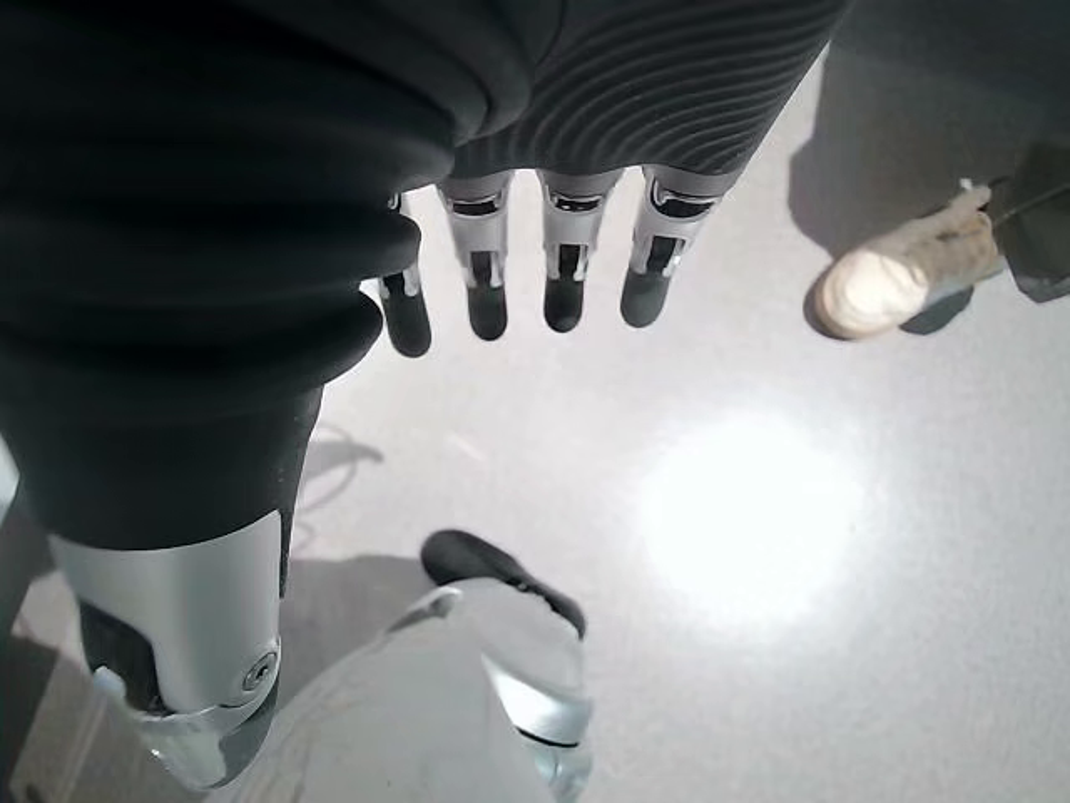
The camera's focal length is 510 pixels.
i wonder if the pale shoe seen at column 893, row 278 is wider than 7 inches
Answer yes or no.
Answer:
No
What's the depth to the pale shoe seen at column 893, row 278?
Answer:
The pale shoe seen at column 893, row 278 has a depth from the camera of 531 millimeters.
